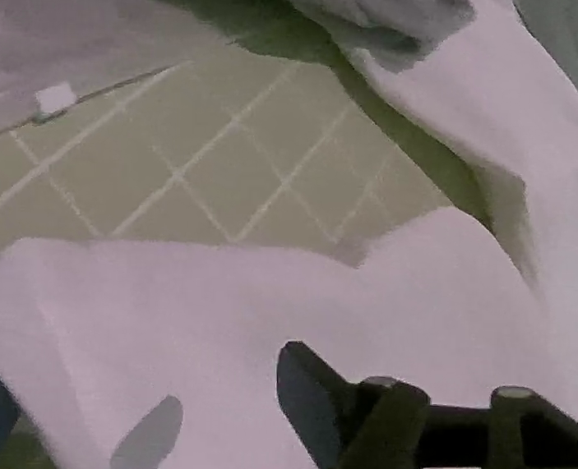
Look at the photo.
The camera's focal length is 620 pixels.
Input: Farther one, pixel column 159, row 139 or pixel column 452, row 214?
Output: pixel column 452, row 214
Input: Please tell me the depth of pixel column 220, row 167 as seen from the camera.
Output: about 10.7 in
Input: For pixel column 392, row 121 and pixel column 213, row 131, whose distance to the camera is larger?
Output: pixel column 392, row 121
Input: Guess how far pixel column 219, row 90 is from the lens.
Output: about 11.2 in
